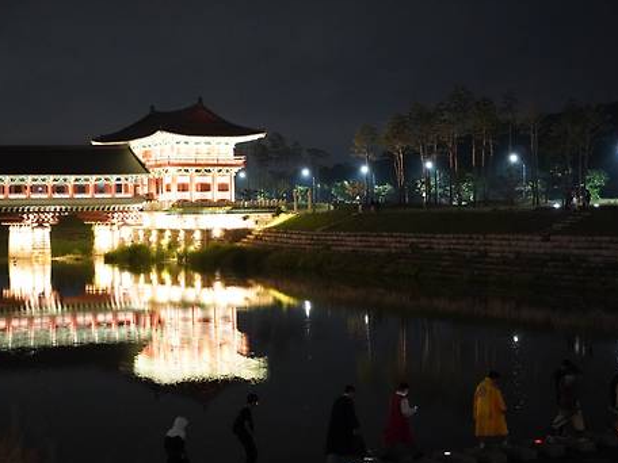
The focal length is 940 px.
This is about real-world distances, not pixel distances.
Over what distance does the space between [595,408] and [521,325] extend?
566 inches

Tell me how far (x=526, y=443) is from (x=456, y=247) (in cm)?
4092

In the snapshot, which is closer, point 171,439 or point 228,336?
point 171,439

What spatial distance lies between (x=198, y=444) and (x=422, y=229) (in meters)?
45.4

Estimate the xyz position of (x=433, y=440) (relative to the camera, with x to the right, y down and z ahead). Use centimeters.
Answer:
(258, 435, 1941)

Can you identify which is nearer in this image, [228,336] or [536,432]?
[536,432]

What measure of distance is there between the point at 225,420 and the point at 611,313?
21.8 meters

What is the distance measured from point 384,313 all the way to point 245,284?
1809 centimetres

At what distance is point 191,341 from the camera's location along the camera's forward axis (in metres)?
34.7

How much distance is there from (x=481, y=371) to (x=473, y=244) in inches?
1164

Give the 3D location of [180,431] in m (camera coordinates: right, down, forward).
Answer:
(-2.06, 3.22, 15.21)

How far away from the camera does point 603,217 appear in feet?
178

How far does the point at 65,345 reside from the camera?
35158 mm

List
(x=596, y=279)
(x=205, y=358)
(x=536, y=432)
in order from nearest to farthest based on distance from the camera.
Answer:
(x=536, y=432) → (x=205, y=358) → (x=596, y=279)

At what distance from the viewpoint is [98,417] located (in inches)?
904

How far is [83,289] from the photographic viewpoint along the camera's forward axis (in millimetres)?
57478

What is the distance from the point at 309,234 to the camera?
235ft

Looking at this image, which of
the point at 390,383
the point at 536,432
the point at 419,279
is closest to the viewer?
the point at 536,432

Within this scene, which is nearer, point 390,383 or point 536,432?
point 536,432

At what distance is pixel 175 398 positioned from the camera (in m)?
24.7

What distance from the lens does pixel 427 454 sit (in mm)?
18124

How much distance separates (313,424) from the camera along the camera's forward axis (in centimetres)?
2151

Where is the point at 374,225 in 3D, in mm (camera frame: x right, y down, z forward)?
(4855, -448, 69049)
